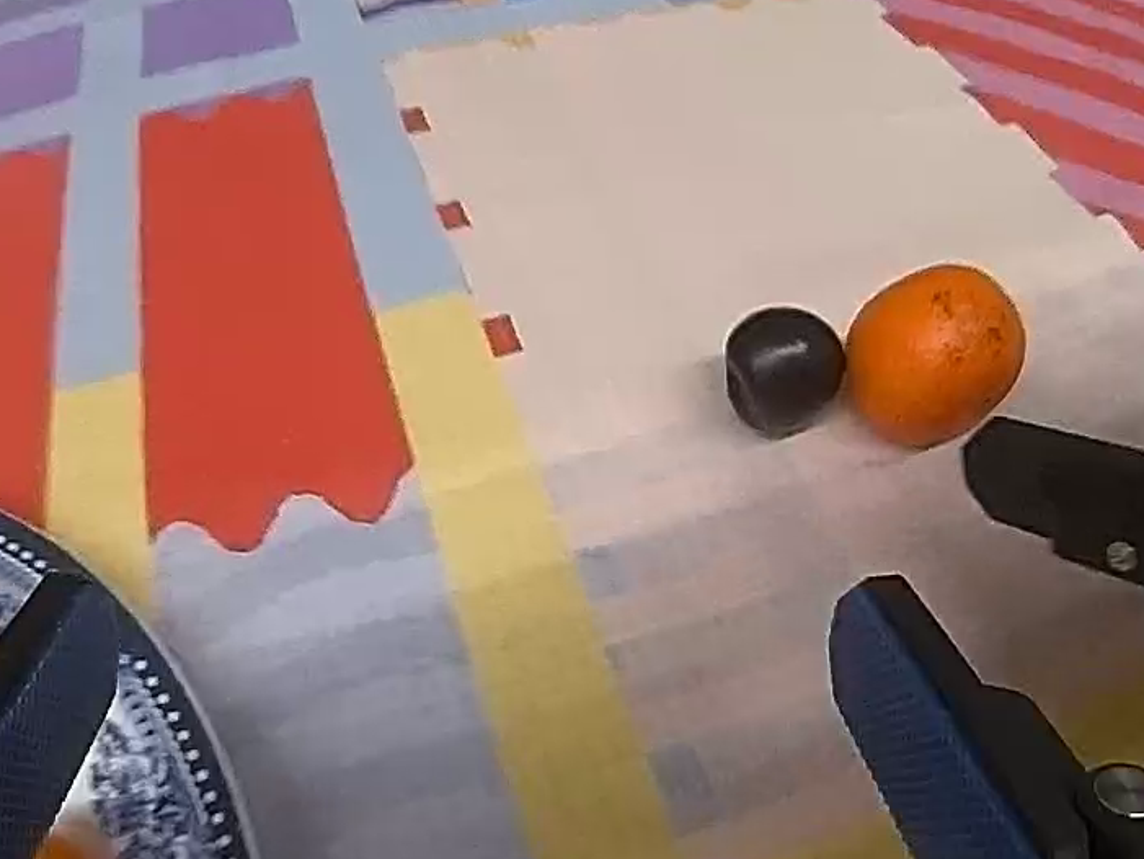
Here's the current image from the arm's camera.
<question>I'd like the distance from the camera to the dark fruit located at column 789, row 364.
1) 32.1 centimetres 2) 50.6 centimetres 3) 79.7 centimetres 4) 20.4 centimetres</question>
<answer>4) 20.4 centimetres</answer>
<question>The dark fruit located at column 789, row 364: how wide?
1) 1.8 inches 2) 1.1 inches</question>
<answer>2) 1.1 inches</answer>
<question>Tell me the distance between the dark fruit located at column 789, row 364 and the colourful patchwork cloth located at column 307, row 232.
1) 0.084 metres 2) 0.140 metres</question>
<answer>2) 0.140 metres</answer>
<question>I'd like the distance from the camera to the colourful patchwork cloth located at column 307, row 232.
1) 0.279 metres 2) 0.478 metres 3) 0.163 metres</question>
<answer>1) 0.279 metres</answer>
